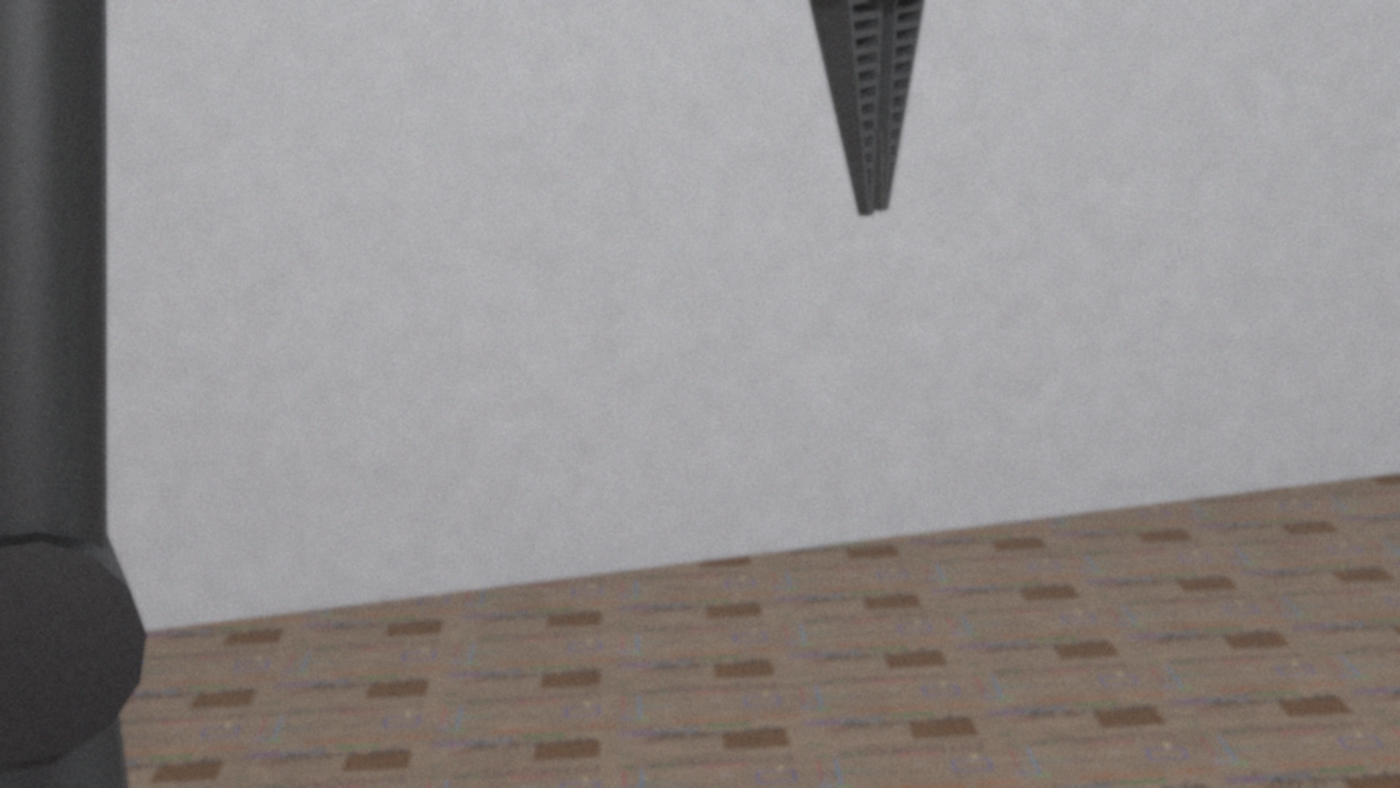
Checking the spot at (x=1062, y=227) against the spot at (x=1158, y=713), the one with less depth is the spot at (x=1158, y=713).
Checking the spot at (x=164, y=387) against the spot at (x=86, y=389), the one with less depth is the spot at (x=86, y=389).
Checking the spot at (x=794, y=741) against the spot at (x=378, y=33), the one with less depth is the spot at (x=794, y=741).
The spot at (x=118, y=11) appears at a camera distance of 3.23 meters.
